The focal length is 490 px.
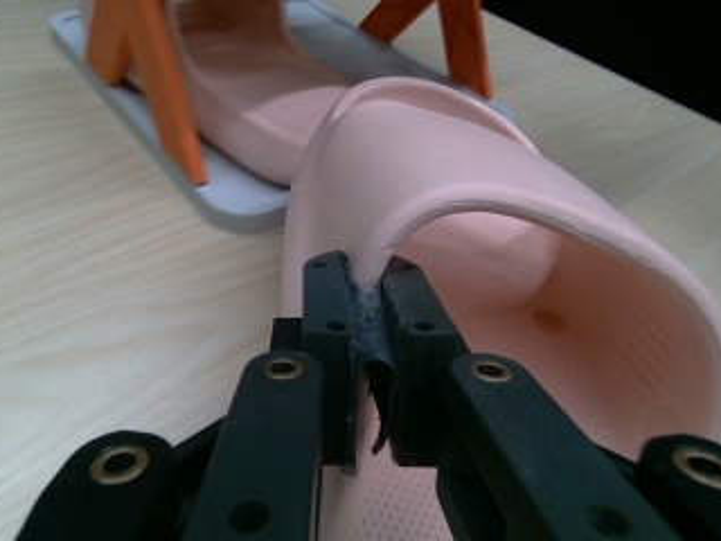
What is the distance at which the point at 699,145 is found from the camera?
426 mm

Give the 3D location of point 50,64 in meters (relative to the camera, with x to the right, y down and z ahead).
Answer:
(-0.206, -0.137, 0.306)

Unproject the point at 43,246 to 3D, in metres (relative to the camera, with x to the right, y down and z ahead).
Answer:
(-0.138, -0.010, 0.201)

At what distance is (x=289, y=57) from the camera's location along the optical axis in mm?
291

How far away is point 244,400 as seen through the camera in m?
0.06

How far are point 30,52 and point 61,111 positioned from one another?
8.3cm

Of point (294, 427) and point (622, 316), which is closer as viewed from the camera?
point (294, 427)

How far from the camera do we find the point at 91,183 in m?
0.23

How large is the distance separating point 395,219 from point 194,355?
115 millimetres

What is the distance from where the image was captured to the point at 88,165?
24.4 centimetres

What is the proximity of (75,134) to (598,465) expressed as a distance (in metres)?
0.29

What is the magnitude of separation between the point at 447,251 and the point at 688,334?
0.311 ft

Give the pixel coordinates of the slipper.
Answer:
(519, 226)

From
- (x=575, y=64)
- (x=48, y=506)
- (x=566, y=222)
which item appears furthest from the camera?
(x=575, y=64)

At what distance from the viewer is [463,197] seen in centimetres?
10.2

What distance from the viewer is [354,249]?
110 millimetres

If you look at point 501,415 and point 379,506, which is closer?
point 501,415

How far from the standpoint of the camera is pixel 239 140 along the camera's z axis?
238 millimetres
